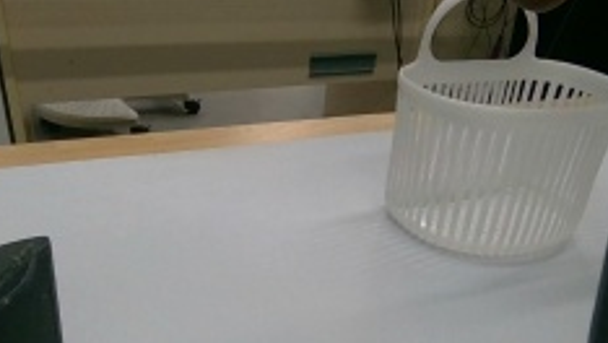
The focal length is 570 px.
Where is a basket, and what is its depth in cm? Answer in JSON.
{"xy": [505, 120], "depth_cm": 28.6}
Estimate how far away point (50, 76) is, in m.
1.365
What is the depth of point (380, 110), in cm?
180.9
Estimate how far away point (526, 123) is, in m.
0.285
